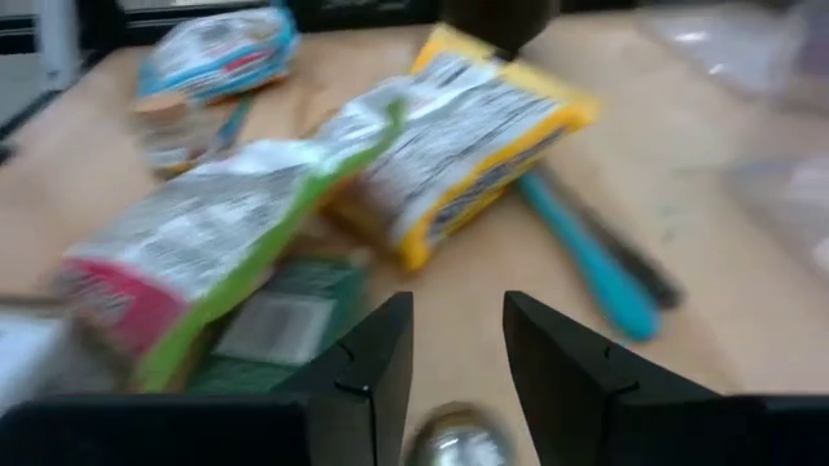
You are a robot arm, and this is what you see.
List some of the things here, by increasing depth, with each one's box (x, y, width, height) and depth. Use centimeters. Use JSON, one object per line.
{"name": "green snack bag", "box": [56, 88, 347, 303], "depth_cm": 12.0}
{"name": "green snack bag", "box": [187, 256, 180, 138], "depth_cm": 14.0}
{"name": "shiny metal object", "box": [404, 403, 110, 63], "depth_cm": 14.7}
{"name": "teal handled utensil", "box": [517, 171, 142, 169], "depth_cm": 17.9}
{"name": "yellow snack bag", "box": [328, 25, 268, 244], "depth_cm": 21.3}
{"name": "small glass jar", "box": [133, 92, 87, 88], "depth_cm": 22.6}
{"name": "teal handled utensil", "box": [198, 92, 57, 71], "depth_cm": 31.3}
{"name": "blue plastic package", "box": [137, 5, 162, 96], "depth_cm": 33.2}
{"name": "clear plastic bag", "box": [640, 1, 148, 95], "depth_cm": 39.1}

